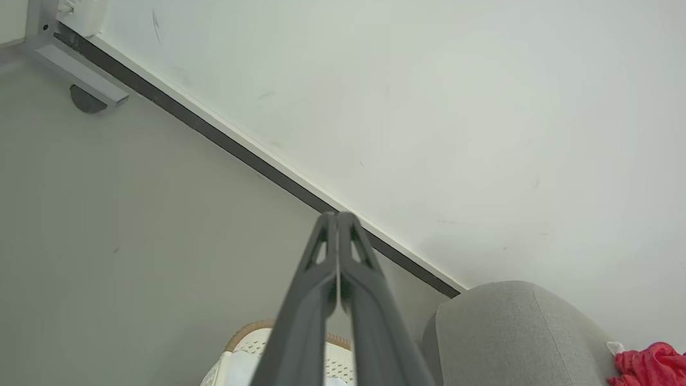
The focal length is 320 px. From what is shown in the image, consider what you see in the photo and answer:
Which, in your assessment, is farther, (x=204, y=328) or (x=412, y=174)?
(x=412, y=174)

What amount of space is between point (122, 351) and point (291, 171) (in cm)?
51.8

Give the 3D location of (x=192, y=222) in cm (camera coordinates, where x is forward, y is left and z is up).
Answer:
(60.9, 29.7, -5.8)

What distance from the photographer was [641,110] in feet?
2.100

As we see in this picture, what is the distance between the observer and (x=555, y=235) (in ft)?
2.787

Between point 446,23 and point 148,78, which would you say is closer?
point 446,23

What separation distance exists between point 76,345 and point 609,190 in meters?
1.075

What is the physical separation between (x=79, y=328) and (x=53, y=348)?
0.035m

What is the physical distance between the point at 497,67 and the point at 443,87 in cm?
10.6

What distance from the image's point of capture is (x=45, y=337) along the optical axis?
363mm

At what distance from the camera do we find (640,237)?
81.9cm

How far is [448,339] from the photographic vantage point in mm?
664

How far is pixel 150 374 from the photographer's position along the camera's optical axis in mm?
411

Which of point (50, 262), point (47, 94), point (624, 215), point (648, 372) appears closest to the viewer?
point (50, 262)

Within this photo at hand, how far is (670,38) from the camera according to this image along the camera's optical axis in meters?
0.558

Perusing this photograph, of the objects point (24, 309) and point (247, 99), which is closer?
point (24, 309)

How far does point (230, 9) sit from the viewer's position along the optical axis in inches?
23.98

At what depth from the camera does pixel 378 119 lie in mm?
714

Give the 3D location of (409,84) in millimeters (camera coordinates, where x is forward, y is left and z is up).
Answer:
(663, -141, 227)

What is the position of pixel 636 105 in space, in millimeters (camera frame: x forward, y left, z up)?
(636, -600, 178)

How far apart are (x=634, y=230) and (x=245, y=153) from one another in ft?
3.361

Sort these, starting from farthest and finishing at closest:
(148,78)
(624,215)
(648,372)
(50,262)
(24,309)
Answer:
(624,215) → (148,78) → (648,372) → (50,262) → (24,309)

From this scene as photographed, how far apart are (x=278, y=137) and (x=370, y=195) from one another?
0.917 ft
